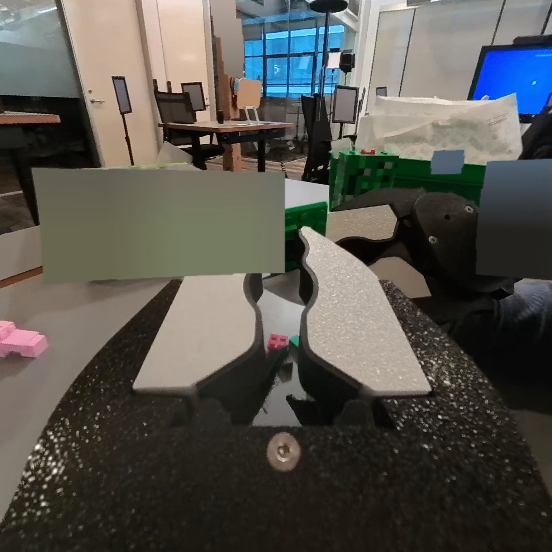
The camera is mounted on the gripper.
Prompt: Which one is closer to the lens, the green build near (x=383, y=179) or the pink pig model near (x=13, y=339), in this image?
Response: pink pig model

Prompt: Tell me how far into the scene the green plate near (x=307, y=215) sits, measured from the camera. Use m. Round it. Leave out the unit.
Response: 0.14

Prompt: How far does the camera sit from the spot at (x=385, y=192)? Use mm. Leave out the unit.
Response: 189

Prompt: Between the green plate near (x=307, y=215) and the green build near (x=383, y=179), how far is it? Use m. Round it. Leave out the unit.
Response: 0.25

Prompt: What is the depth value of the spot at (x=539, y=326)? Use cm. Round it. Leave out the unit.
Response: 22

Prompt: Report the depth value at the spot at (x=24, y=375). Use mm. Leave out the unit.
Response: 235

